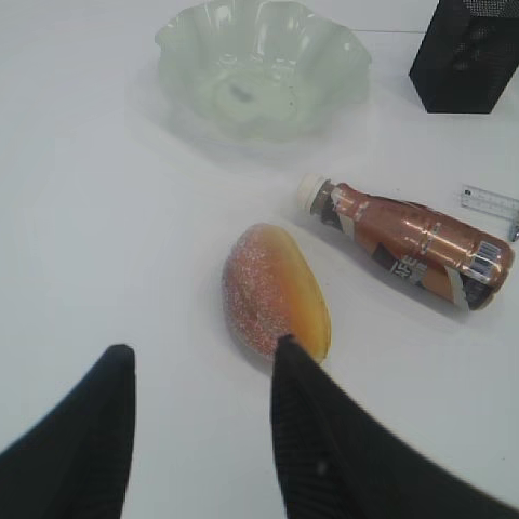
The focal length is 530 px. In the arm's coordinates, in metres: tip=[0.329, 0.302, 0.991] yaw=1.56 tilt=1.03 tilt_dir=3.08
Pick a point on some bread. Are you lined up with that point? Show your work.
Bread: at (271, 304)
Where the gripper would land if lowered straight down: below the image
Offset right in the image ≈ 0.063 m
Offset up in the image ≈ 0.131 m
Image right, in the arm's axes = (cos(yaw), sin(yaw)) = (cos(1.56), sin(1.56)) = (0.011, 1.000)
Image up, in the arm's axes = (-sin(yaw), cos(yaw)) = (-1.000, 0.011)
Move = offset right × image right + offset up × image up = 0.063 × (0.011, 1.000) + 0.131 × (-1.000, 0.011) = (-0.130, 0.064) m
New position = tip + move = (0.329, 0.302) + (-0.130, 0.064) = (0.199, 0.366) m
Distance to move = √((-0.130)² + 0.064²) = 0.145 m
Lined up (within 0.02 m)? 0.145 ≥ 0.02, so no
